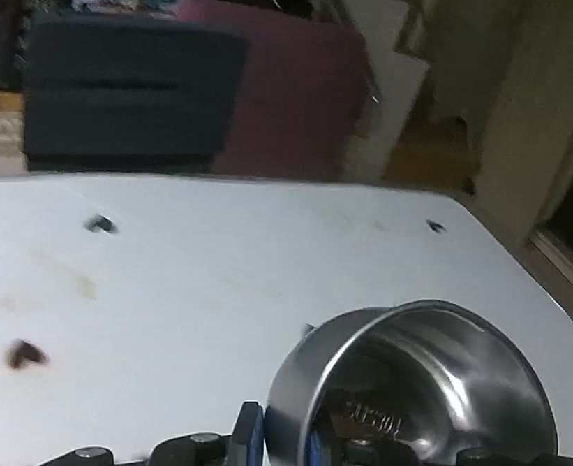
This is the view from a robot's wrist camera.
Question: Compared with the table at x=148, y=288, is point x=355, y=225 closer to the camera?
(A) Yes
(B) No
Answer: (B)

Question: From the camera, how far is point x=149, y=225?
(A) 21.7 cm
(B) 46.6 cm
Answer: (B)

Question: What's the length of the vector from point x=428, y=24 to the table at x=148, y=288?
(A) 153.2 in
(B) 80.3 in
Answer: (B)

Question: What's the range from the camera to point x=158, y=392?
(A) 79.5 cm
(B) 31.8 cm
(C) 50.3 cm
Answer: (B)

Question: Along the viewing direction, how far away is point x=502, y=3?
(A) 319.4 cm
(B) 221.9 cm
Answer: (B)

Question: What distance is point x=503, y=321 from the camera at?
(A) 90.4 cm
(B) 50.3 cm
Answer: (B)

